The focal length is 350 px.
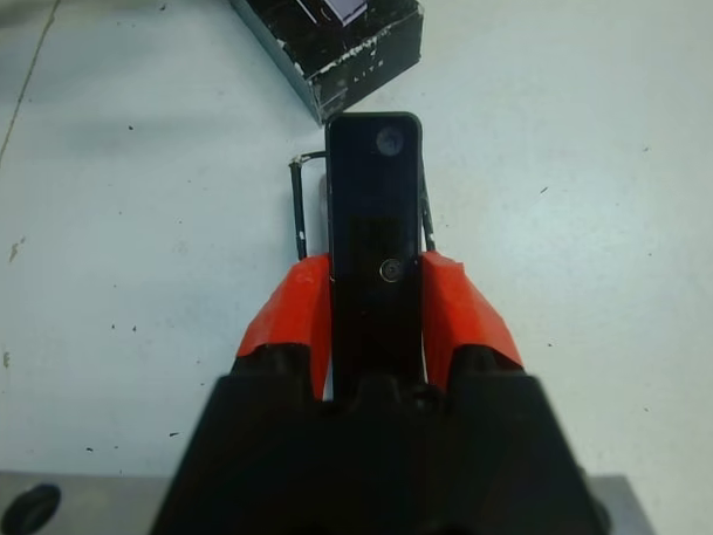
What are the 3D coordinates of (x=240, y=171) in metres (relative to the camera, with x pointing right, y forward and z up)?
(-0.050, 0.157, 0.041)

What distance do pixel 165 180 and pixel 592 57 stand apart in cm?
19.7

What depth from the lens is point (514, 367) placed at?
0.228 feet

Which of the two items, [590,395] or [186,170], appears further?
[186,170]

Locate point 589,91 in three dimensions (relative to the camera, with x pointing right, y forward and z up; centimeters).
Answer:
(10.2, 15.4, 7.7)

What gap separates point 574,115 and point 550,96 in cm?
1.3

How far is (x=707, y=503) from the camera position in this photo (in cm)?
11.2

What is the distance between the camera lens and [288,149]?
0.157 metres

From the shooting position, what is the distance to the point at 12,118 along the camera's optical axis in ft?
0.562

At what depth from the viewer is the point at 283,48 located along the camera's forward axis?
0.137m

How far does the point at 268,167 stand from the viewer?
0.156 m

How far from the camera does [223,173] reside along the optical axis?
0.515 feet

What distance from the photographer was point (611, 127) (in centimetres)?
14.9

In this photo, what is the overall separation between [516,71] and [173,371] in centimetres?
19.4

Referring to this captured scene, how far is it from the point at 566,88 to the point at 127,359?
8.60 inches

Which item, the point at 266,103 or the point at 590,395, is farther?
the point at 266,103

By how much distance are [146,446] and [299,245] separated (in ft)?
0.322

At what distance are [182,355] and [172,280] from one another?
0.031 metres

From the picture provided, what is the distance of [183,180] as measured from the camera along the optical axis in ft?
0.517

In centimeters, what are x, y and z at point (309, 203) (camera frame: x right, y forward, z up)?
(-1.9, 14.8, 2.6)

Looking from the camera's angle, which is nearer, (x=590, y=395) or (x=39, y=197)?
(x=590, y=395)
